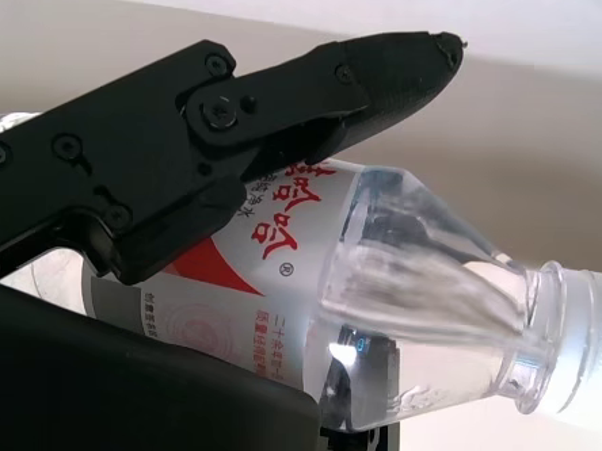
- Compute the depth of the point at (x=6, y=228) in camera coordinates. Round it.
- Approximately 0.07 m
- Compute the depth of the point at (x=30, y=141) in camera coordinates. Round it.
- Approximately 0.07 m
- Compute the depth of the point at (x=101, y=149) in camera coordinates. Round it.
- Approximately 0.07 m
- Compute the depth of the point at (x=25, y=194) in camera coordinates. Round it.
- Approximately 0.07 m
